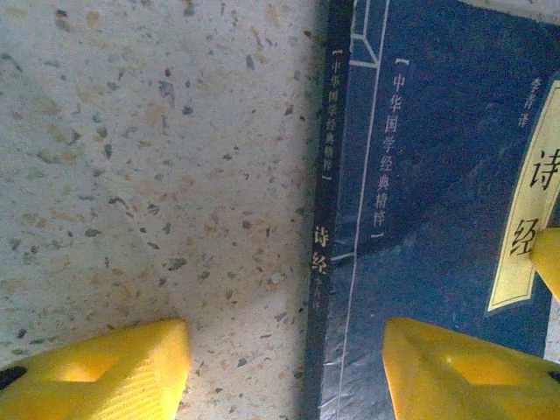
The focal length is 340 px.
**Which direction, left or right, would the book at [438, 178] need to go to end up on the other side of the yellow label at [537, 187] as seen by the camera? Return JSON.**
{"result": "right"}

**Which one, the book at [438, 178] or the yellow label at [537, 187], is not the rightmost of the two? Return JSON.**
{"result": "the book"}

